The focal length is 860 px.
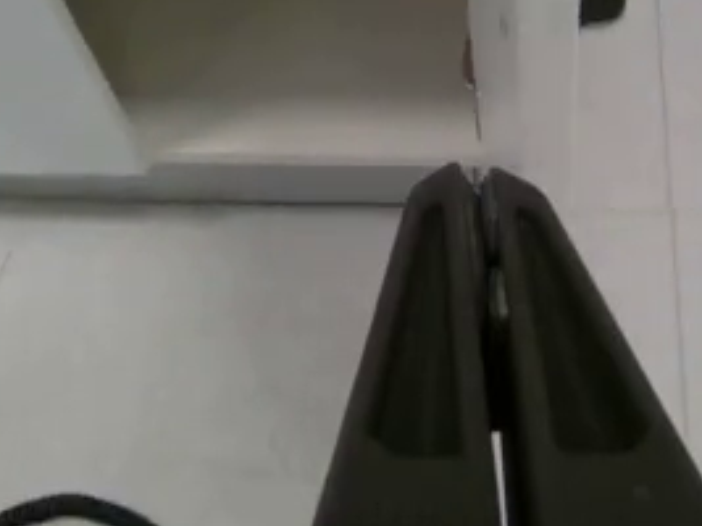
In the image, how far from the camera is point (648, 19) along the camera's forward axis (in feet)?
3.445

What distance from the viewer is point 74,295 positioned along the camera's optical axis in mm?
1000

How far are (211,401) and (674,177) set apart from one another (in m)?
0.547

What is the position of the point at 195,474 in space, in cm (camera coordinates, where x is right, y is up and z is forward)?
(-14.8, -20.5, 85.8)

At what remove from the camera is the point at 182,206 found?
103.9 centimetres

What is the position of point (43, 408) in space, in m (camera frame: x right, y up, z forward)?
(-0.319, -0.152, 0.932)

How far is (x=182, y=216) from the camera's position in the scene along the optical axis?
1.029m

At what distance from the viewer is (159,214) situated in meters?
1.039

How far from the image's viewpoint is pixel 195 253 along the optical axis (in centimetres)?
99.7

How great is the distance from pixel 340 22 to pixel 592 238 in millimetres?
372

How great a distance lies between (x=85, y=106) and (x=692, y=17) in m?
0.729

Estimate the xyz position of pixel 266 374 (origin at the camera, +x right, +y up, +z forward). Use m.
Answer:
(-0.084, -0.115, 0.896)

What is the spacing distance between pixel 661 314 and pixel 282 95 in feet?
1.505

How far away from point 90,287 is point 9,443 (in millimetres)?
185

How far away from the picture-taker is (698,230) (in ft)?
2.872

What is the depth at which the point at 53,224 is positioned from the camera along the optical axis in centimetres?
106.4

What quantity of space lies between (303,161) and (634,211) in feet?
1.172

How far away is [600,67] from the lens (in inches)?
40.24
